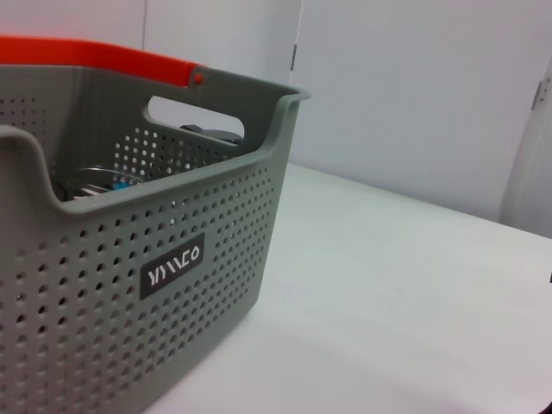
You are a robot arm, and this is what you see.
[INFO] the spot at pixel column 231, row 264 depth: 37.4 cm
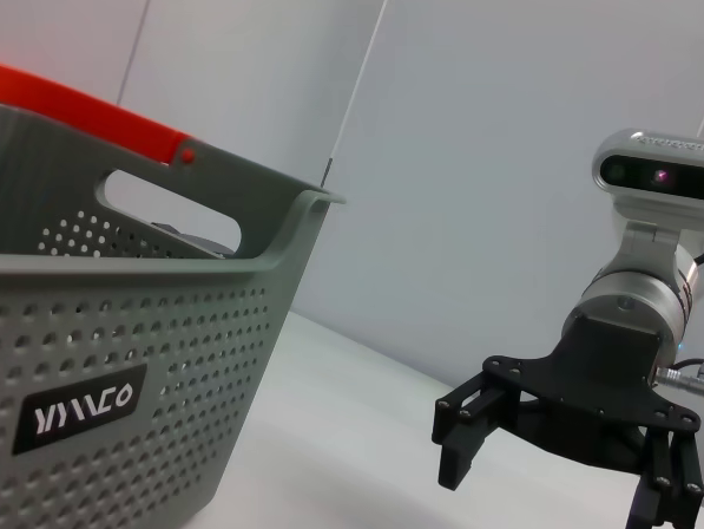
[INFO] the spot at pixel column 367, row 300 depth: 91.0 cm
